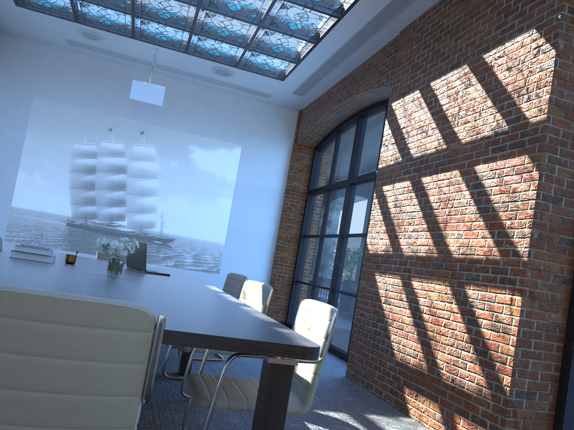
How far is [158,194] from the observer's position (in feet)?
28.0

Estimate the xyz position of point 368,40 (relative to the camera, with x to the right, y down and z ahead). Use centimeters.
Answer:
(100, -239, 610)

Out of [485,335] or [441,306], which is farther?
[441,306]

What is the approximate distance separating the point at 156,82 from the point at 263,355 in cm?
772

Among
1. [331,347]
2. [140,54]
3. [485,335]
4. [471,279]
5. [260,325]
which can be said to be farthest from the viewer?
[140,54]

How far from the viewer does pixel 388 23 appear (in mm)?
5626

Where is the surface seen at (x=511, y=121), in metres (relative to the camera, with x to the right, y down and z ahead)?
(1.67, -0.84, 3.68)

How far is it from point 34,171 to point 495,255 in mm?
7179

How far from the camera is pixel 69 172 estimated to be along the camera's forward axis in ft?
26.7

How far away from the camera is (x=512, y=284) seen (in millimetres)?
3385

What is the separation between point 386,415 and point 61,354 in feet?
11.2

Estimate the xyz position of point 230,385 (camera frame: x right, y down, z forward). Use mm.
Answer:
(-307, 823, 2711)

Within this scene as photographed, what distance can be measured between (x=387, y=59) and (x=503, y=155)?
2839 mm

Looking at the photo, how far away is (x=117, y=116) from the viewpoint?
8358mm

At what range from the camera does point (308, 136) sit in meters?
8.88

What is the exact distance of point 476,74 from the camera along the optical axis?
13.8 feet

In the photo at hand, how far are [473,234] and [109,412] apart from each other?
3.19m

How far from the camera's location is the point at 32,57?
7.99 meters

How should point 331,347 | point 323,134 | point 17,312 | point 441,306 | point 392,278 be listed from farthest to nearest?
1. point 323,134
2. point 331,347
3. point 392,278
4. point 441,306
5. point 17,312

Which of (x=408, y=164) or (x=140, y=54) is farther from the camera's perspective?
(x=140, y=54)

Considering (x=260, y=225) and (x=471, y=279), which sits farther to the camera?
(x=260, y=225)

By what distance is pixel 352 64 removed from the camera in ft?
22.6

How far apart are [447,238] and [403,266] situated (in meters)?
0.69
